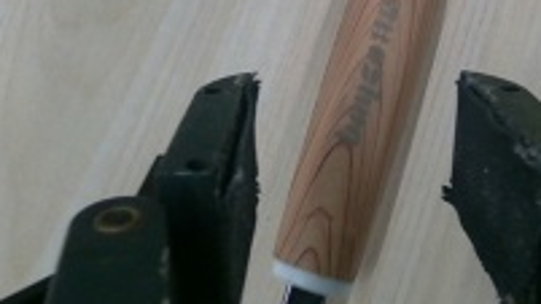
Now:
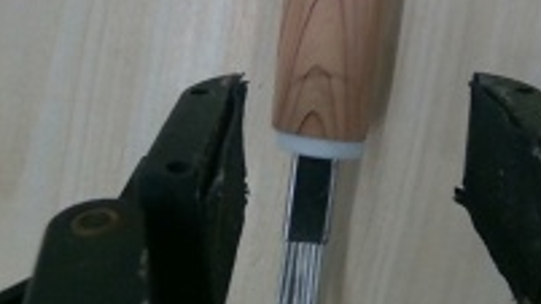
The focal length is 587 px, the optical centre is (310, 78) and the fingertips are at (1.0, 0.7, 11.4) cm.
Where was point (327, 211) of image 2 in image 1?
out of view
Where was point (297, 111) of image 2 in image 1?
[298, 245]
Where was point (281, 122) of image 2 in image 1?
[282, 252]
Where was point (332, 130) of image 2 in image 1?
[326, 266]
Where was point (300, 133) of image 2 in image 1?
[297, 264]
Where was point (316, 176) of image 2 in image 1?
out of view
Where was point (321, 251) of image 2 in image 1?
out of view
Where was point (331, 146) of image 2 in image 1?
[323, 281]
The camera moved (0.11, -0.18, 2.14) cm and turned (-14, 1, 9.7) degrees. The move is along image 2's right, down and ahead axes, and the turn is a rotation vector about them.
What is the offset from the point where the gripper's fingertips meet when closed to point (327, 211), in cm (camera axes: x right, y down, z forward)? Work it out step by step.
In image 1: out of view, so can't triangulate
Depth by eye ~ 13.4 cm
Right of the camera = (x - centre x) * depth / focal length = (327 - 310) * 13.4 / 587 = 0.4 cm
Down from the camera = (y - centre y) * depth / focal length = (211 - 78) * 13.4 / 587 = 3.0 cm
Offset = (right, down, depth) - fingertips = (0.4, 3.0, 13.4) - (1.0, 0.7, 11.4) = (-0.6, 2.3, 2.0) cm
Between the fingers? no
